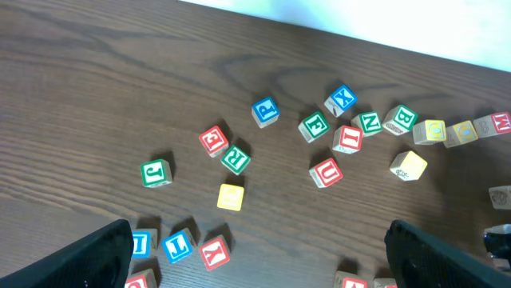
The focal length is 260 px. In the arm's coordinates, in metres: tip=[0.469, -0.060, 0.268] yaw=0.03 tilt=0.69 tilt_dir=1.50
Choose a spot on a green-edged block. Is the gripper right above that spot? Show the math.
Green-edged block: pixel (235, 159)
Going straight down, the gripper lands at: (240, 213)
Error right in the picture ≈ -0.009 m
Error up in the picture ≈ 0.069 m
Picture right, in the arm's axes = (cos(yaw), sin(yaw)) = (cos(0.03), sin(0.03)) = (1.000, 0.030)
Picture up, in the arm's axes = (-sin(yaw), cos(yaw)) = (-0.030, 1.000)
Move = error right · picture right + error up · picture up = -0.009 · (1.000, 0.030) + 0.069 · (-0.030, 1.000) = (-0.011, 0.069) m
Goal = tip + move = (0.469, -0.060) + (-0.011, 0.069) = (0.458, 0.009) m
Length of the move = √((-0.011)² + 0.069²) = 0.070 m
Lined up (within 0.02 m)? 0.070 ≥ 0.02, so no
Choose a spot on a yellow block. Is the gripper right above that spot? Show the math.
Yellow block: pixel (231, 192)
Going straight down, the gripper lands at: (240, 213)
Error right in the picture ≈ -0.012 m
Error up in the picture ≈ 0.026 m
Picture right, in the arm's axes = (cos(yaw), sin(yaw)) = (cos(0.03), sin(0.03)) = (1.000, 0.030)
Picture up, in the arm's axes = (-sin(yaw), cos(yaw)) = (-0.030, 1.000)
Move = error right · picture right + error up · picture up = -0.012 · (1.000, 0.030) + 0.026 · (-0.030, 1.000) = (-0.013, 0.026) m
Goal = tip + move = (0.469, -0.060) + (-0.013, 0.026) = (0.456, -0.034) m
Length of the move = √((-0.013)² + 0.026²) = 0.029 m
Lined up (within 0.02 m)? 0.029 ≥ 0.02, so no
